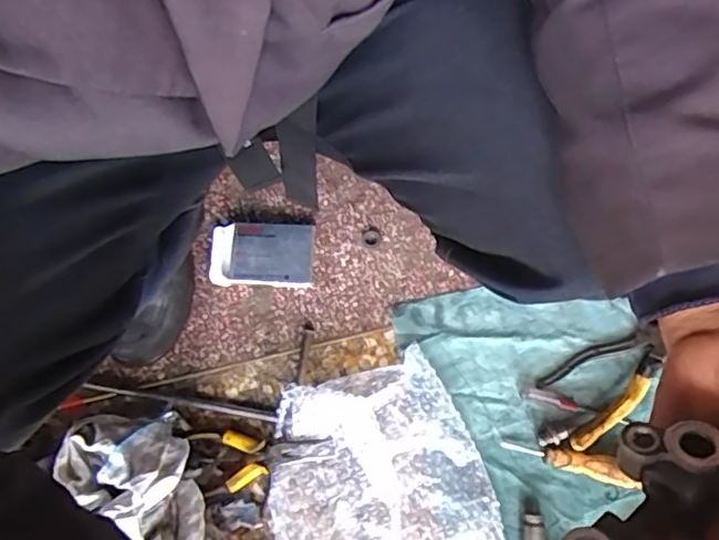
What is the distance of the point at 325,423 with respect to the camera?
0.62 metres

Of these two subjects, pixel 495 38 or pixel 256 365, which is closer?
pixel 495 38

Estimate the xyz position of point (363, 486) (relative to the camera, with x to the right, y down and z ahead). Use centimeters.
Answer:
(0.4, 20.9, 60.6)

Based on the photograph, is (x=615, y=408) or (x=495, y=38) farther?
(x=615, y=408)

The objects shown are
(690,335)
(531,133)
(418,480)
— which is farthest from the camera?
(418,480)

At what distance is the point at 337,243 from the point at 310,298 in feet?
0.23

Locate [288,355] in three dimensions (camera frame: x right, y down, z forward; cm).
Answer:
(-7.5, 9.0, 66.1)

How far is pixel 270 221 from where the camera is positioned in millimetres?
708

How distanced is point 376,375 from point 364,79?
33.4 cm

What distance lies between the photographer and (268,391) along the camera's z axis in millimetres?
651

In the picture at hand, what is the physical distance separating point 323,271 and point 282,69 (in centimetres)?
38.6

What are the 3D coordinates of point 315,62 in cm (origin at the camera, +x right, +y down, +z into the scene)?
(-2.3, -10.8, 32.7)

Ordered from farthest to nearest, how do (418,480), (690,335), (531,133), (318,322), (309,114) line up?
(318,322)
(418,480)
(309,114)
(531,133)
(690,335)

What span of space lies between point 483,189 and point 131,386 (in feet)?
1.52

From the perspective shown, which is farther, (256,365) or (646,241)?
(256,365)

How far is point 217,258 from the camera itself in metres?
0.69

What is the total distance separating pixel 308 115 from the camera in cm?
44.1

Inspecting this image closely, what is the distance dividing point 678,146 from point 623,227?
37 millimetres

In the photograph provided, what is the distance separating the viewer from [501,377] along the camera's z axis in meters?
0.65

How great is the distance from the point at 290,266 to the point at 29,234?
0.36 m

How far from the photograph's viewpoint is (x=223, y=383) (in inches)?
25.76

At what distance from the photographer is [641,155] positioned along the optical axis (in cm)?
25.0

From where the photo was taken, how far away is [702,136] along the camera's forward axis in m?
0.24
